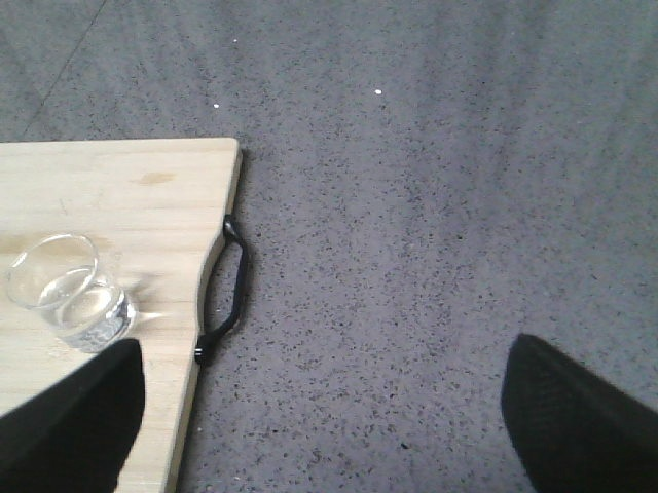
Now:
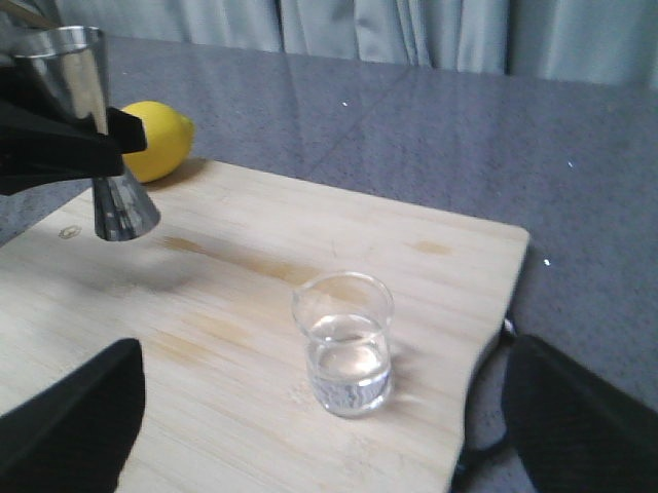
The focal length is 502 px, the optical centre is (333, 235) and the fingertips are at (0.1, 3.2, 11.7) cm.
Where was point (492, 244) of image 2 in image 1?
[208, 160]
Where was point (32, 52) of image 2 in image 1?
out of view
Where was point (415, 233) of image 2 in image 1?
[140, 168]
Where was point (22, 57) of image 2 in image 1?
out of view
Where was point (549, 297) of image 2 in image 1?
[263, 190]
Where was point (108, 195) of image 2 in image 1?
out of view
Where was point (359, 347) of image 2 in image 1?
[92, 293]
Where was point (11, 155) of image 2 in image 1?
out of view
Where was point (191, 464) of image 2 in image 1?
out of view
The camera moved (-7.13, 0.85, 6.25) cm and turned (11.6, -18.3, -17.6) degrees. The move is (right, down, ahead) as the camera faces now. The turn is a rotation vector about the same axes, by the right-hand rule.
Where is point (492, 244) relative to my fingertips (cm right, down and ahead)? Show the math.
Same point in image 1: (208, 160)
Lens distortion: small
Corrected for the turn = (208, 160) rotated by (-11.6, 18.3, 17.6) degrees = (382, 253)
Parallax in x = 382 - 492 = -110 px
Pixels from centre = 382 - 333 = 49 px
Depth = (focal length * move right - pixels from centre * move ahead) / parallax = (502 * (-7.13) - 49 * 6.25) / (-110) = (-3579.26 - 306.25) / (-110) = -3885.51 / (-110) = 35.3 cm
Right of the camera = (x - centre x) * depth / focal length = (492 - 333) * 35.3 / 502 = 11.2 cm
Down from the camera = (y - centre y) * depth / focal length = (244 - 235) * 35.3 / 502 = 0.6 cm
From the fingertips = (right, down, depth) - fingertips = (11.2, 0.6, 35.3) - (0.1, 3.2, 11.7) = (11.1, -2.6, 23.6) cm
Between the fingers? no
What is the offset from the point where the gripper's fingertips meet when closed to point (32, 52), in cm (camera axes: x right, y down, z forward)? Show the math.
Same point in image 1: out of view, so can't triangulate
Depth by eye ≈ 25.6 cm
Right of the camera ≈ -15.2 cm
Down from the camera ≈ -9.2 cm
From the fingertips = (right, down, depth) - fingertips = (-15.2, -9.2, 25.6) - (0.1, 3.2, 11.7) = (-15.3, -12.4, 13.9) cm
Between the fingers? no
